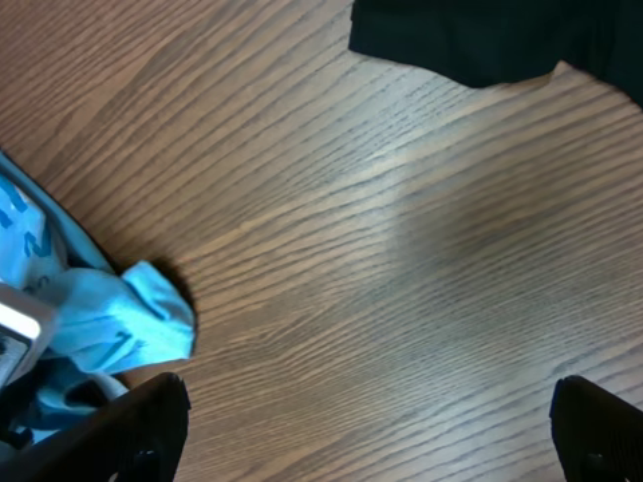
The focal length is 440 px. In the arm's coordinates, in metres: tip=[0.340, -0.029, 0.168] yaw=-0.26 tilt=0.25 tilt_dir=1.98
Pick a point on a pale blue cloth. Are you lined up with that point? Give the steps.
Pale blue cloth: at (16, 243)
Going straight down, the gripper lands at: (415, 229)
Error right in the picture ~ -0.274 m
Error up in the picture ~ -0.018 m
Picture right, in the arm's axes = (cos(yaw), sin(yaw)) = (cos(-0.26), sin(-0.26)) = (0.966, -0.257)
Picture up, in the arm's axes = (-sin(yaw), cos(yaw)) = (0.257, 0.966)
Move = error right * picture right + error up * picture up = -0.274 * (0.966, -0.257) + (-0.018) * (0.257, 0.966) = (-0.269, 0.053) m
Target = tip + move = (0.340, -0.029) + (-0.269, 0.053) = (0.071, 0.024) m
Length of the move = sqrt((-0.269)**2 + 0.053**2) = 0.274 m
Lined up (within 0.02 m)? 0.274 >= 0.02, so no
